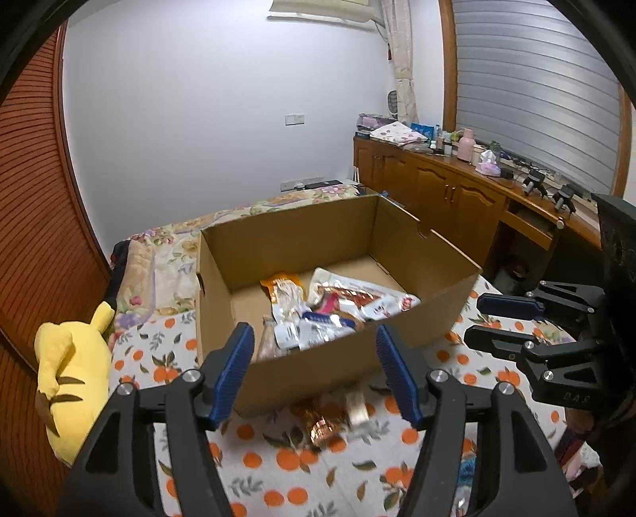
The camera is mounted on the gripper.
The range from the camera to the pale packet located at x=355, y=405 is 23 cm.
Measured from the camera, the orange-print blanket located at x=279, y=469 is 18 cm away.
The copper-foil snack located at x=324, y=422 has a depth from the camera of 21 cm.
Taking the open cardboard box located at x=318, y=370 as the reference, the wooden cabinet located at x=457, y=187 is farther away by 107 cm.
A straight line from the orange-print blanket located at x=279, y=469 to the copper-foil snack located at x=324, y=422 would be 7 cm long.
The direct distance between the open cardboard box located at x=318, y=370 and the wooden cabinet located at x=457, y=187 works out to 149 cm.
Depth comparison of point x=470, y=378 and point x=346, y=84: the farther is point x=346, y=84.
The camera is separated from point x=231, y=436 by 21 cm.
